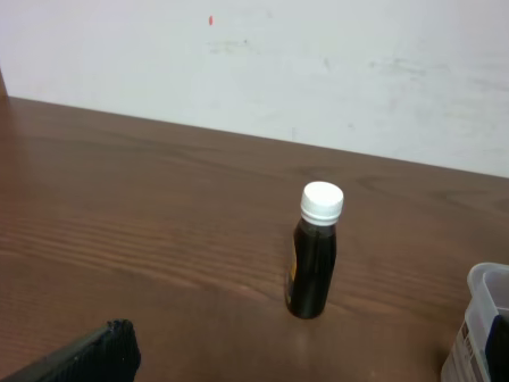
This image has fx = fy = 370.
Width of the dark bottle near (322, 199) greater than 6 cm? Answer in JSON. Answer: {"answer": false}
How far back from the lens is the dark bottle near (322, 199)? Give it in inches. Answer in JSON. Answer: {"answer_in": 10}
